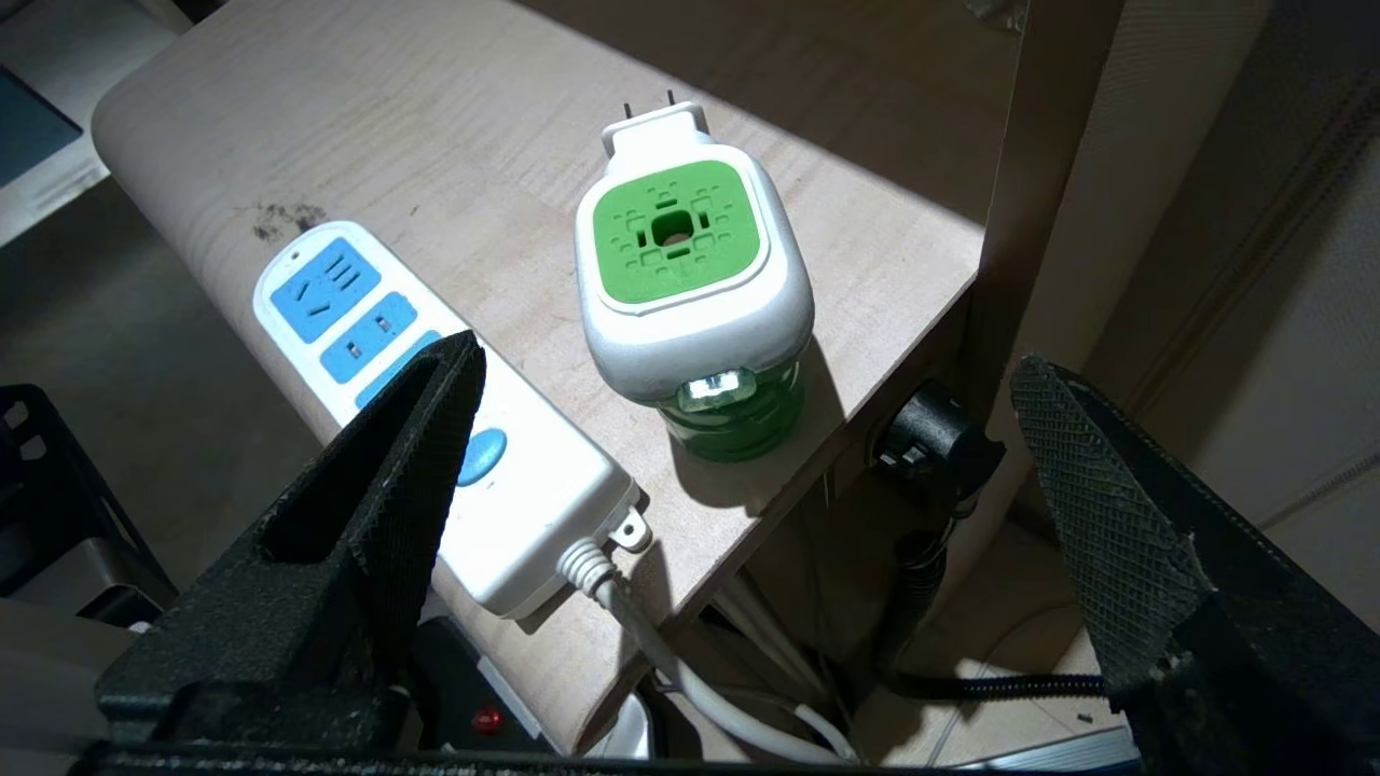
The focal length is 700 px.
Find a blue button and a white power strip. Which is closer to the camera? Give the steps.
Blue button: at (486, 448), depth ≈ 20.9 cm
White power strip: at (347, 310), depth ≈ 24.7 cm
Depths: 20.9 < 24.7
Answer: blue button
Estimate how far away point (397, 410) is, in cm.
9.4
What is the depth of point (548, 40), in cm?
34.6
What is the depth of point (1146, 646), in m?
0.08
